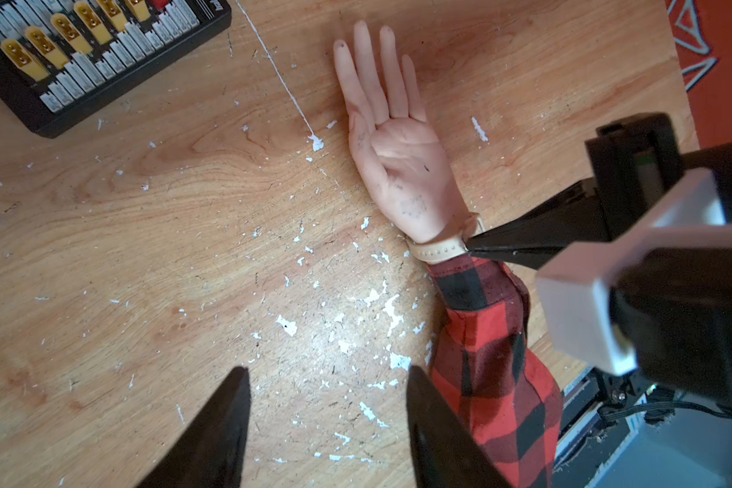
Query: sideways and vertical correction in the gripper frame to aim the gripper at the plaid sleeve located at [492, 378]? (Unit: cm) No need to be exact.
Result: In the tool frame, pointing the fingers straight at the plaid sleeve located at [492, 378] calls for a shift of 13 centimeters right and 13 centimeters down.
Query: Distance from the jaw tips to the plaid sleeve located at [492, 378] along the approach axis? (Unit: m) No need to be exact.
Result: Along where the gripper points, the separation between its tips and the plaid sleeve located at [492, 378] is 0.09 meters.
